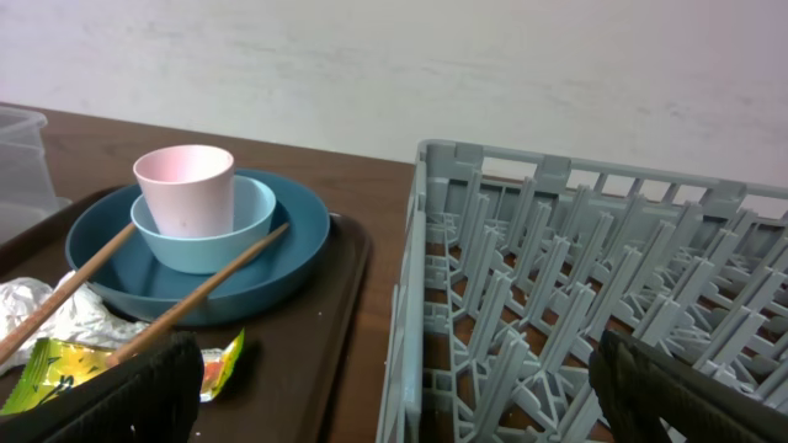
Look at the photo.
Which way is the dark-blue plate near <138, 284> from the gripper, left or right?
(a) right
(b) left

b

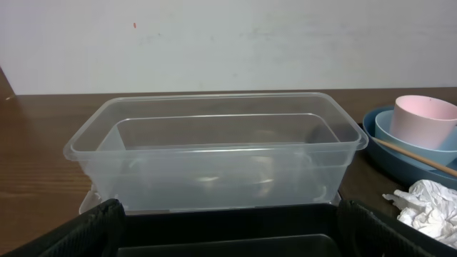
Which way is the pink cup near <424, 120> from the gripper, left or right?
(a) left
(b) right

b

